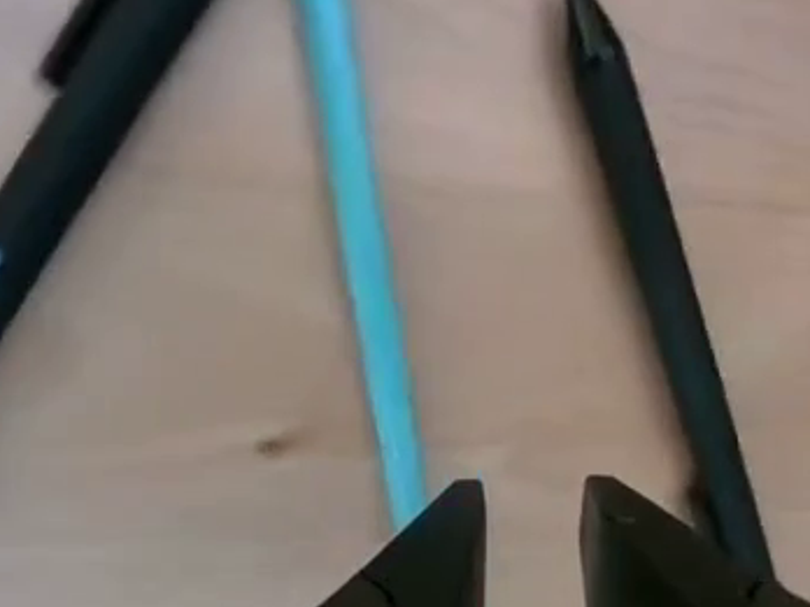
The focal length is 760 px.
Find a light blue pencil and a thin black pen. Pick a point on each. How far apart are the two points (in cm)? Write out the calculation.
Light blue pencil: pixel (354, 217), depth ≈ 12.3 cm
Thin black pen: pixel (655, 252), depth ≈ 14.1 cm
Difference in the image plane ≈ 5.4 cm
Depth difference = 14.1 − 12.3 = 1.8 cm
Straight-line distance = √(difference in the image plane² + depth difference²) = √(5.4² + 1.8²) = 5.7 cm
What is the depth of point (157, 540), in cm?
13.1
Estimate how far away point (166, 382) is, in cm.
12.4
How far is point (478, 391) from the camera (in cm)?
14.3
